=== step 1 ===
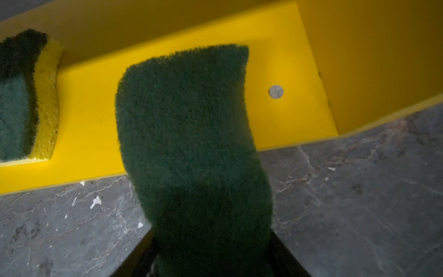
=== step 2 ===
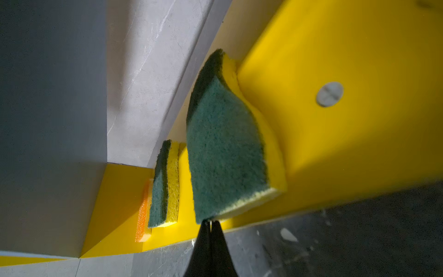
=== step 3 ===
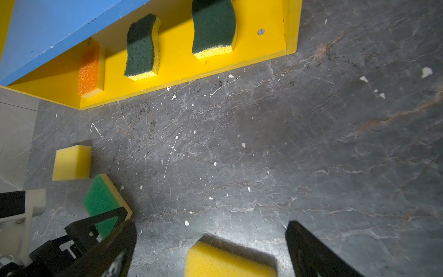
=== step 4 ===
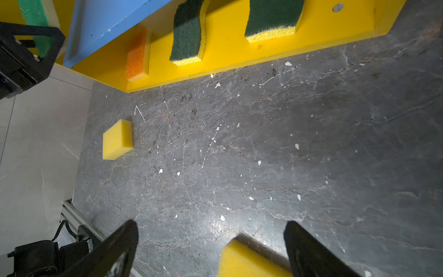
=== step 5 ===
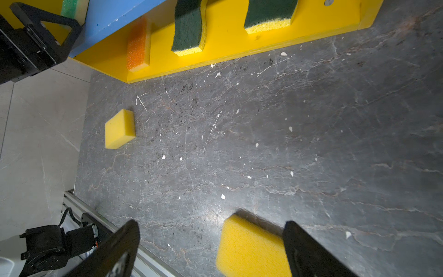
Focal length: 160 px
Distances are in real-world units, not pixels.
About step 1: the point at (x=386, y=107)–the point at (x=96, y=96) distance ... 7.6 inches
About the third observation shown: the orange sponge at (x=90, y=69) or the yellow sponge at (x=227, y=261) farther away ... the orange sponge
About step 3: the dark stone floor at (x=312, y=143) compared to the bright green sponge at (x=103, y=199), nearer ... the dark stone floor
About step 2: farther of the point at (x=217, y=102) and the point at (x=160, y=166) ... the point at (x=160, y=166)
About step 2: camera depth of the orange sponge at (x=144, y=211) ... 13.3 inches
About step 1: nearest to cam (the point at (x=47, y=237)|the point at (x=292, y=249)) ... the point at (x=292, y=249)
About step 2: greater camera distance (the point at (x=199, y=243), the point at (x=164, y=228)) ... the point at (x=164, y=228)
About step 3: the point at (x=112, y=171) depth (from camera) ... 13.1 inches
